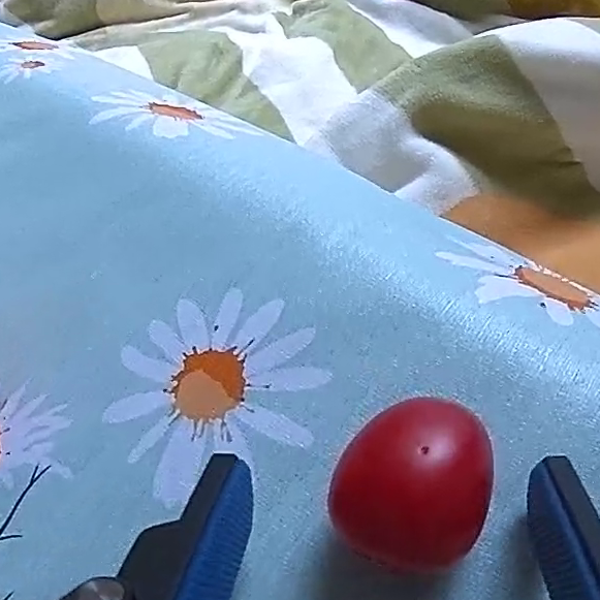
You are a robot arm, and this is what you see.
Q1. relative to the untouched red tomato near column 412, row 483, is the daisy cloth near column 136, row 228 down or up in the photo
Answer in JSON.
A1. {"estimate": "up"}

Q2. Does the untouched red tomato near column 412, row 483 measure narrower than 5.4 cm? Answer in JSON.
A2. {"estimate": true}

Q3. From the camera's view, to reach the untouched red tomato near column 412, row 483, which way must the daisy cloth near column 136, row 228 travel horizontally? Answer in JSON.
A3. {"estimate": "right"}

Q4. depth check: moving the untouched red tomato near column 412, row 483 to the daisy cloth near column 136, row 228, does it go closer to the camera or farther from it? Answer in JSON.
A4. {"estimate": "farther"}

